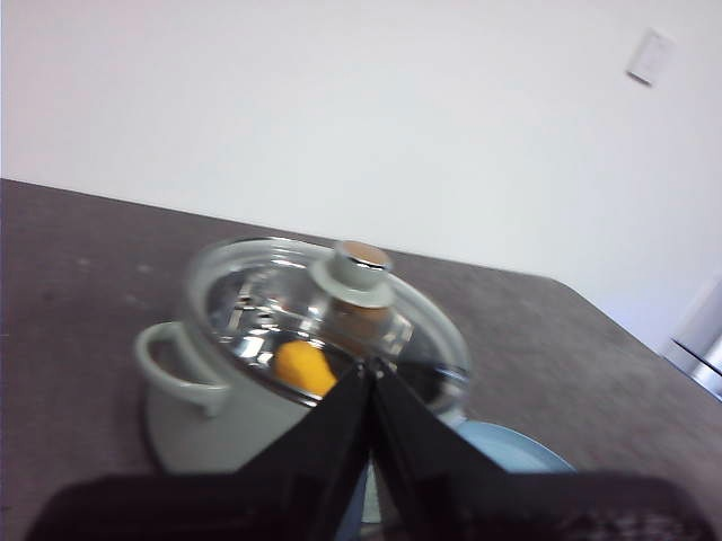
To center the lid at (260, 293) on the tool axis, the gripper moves 10.2 centimeters to the left and 11.4 centimeters down.
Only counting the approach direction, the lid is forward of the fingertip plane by 32.3 centimeters.
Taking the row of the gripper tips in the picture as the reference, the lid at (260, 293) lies above it.
